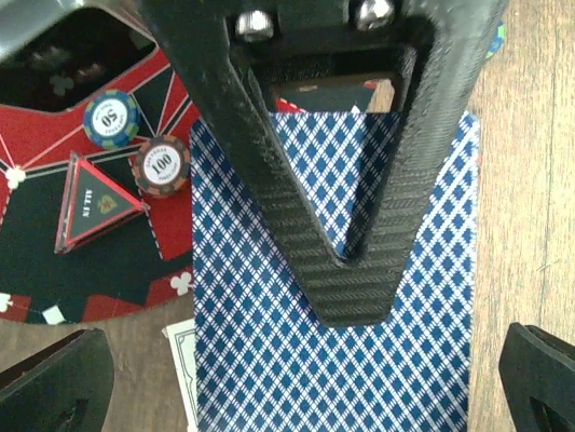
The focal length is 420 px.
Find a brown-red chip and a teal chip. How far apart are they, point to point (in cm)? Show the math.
Brown-red chip: at (162, 165), depth ~ 27.4 cm
Teal chip: at (111, 118), depth ~ 28.6 cm
Difference across the image ~ 5.1 cm
Depth difference = 28.6 - 27.4 = 1.2 cm
Total distance = sqrt(difference across the image**2 + depth difference**2) = sqrt(5.1**2 + 1.2**2) = 5.2 cm
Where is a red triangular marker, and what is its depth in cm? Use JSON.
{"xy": [95, 206], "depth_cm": 28.3}
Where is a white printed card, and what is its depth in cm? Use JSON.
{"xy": [181, 364], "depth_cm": 24.5}
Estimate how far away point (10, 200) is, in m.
0.300
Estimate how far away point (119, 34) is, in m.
0.121
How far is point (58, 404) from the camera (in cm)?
7.8
